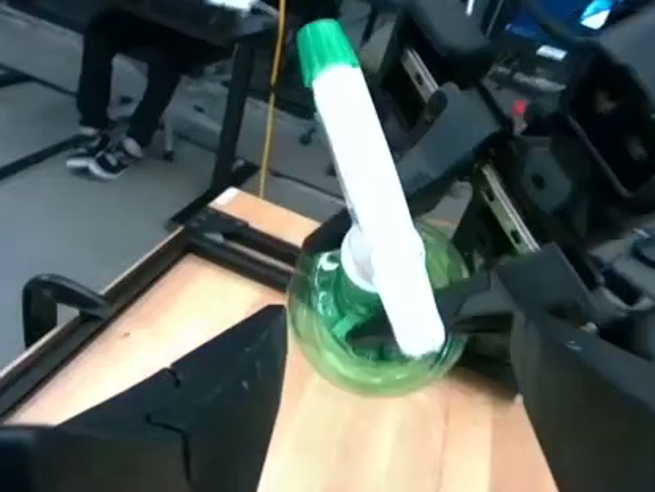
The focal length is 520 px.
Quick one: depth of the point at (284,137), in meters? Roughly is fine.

The camera is 3.05 m from the point at (284,137).

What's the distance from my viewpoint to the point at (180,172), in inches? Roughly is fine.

Roughly 95 in from the viewpoint.

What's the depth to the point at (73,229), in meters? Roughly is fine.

Estimated at 1.88 m.

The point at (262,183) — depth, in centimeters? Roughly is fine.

Looks like 248 cm.

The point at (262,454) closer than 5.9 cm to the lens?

No.

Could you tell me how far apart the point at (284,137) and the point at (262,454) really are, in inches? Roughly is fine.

Around 120 in, point to point.

